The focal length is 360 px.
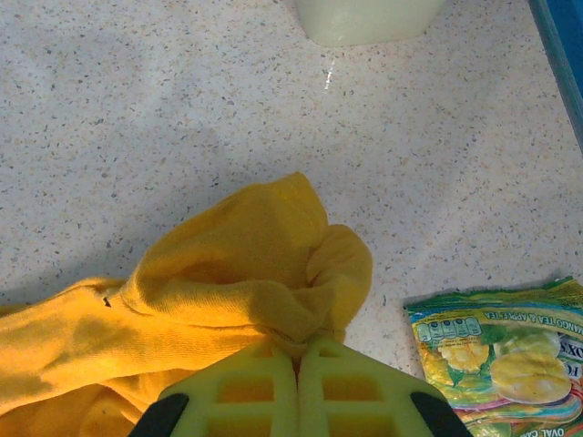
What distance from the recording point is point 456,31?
0.322 metres

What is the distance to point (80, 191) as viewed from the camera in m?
0.257

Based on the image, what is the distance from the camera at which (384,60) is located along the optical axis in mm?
308

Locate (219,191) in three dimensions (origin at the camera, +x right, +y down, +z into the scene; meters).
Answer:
(-0.055, -0.023, 0.267)

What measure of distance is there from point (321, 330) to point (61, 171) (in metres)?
0.251

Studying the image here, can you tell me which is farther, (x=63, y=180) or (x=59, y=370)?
(x=63, y=180)

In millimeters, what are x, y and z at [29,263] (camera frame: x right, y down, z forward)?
(-181, 29, 243)

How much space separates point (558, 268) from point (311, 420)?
305mm

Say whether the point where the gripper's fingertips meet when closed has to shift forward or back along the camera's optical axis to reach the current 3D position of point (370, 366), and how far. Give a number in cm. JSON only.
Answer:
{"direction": "back", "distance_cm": 2.1}

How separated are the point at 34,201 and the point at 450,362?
1.012 ft

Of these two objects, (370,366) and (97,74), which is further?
(97,74)

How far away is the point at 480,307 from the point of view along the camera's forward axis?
0.249m

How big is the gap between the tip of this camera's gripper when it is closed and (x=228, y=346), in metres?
0.029

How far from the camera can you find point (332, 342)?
85 millimetres

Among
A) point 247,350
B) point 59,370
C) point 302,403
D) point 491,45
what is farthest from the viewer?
point 491,45

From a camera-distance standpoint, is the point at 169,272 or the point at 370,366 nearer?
the point at 370,366

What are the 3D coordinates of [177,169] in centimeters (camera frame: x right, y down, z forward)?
(-8.7, -3.9, 26.8)

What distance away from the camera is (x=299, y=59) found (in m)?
0.300

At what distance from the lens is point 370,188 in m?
0.279

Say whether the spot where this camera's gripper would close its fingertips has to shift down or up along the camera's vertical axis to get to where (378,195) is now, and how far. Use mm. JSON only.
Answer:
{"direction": "up", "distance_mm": 56}

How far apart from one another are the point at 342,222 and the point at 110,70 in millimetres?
219

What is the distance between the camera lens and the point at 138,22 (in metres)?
0.293

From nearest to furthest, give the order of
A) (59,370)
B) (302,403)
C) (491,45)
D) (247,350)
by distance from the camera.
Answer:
1. (302,403)
2. (247,350)
3. (59,370)
4. (491,45)

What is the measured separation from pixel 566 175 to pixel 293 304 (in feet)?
1.034

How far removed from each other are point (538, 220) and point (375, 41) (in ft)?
0.666

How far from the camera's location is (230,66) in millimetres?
292

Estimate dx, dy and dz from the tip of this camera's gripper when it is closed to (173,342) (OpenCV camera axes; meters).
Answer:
(-0.044, 0.008, 0.034)
